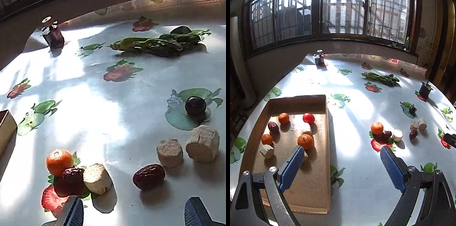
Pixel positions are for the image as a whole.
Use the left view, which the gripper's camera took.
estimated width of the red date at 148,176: 0.9 in.
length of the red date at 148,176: 1.3 in.
